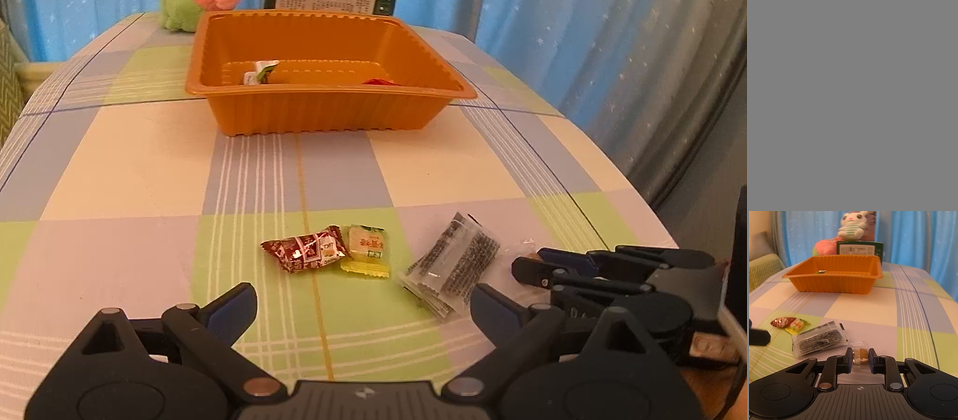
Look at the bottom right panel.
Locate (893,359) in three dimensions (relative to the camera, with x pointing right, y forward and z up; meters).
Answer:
(0.031, 0.087, -0.035)

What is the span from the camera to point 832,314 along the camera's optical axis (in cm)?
24.6

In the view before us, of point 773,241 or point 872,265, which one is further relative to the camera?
point 773,241

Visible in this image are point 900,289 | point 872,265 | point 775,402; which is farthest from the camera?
point 872,265

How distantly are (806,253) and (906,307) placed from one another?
119.1 cm

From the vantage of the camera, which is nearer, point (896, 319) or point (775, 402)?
point (775, 402)

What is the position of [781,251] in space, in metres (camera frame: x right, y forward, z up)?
(-0.911, 1.150, 0.802)

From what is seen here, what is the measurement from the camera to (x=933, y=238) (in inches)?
19.49

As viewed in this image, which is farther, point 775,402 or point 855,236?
point 855,236

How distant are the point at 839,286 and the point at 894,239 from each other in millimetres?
596

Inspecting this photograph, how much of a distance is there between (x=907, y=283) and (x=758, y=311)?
0.48m

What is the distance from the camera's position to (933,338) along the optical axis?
0.615ft

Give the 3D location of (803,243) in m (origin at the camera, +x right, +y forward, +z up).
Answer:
(-0.532, 1.018, 0.755)

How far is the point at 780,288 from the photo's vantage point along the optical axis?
0.37 metres

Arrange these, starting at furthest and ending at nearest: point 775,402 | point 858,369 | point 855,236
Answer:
point 855,236, point 858,369, point 775,402

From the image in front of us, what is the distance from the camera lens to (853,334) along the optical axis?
0.20 meters

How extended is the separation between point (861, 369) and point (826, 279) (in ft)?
0.74

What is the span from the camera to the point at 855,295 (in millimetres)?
311

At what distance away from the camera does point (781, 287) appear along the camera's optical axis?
1.239 feet

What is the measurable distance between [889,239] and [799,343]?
2.405 ft

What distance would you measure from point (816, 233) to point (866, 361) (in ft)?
3.73

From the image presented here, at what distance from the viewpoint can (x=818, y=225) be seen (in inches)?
31.29

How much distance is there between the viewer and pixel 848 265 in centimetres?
42.6
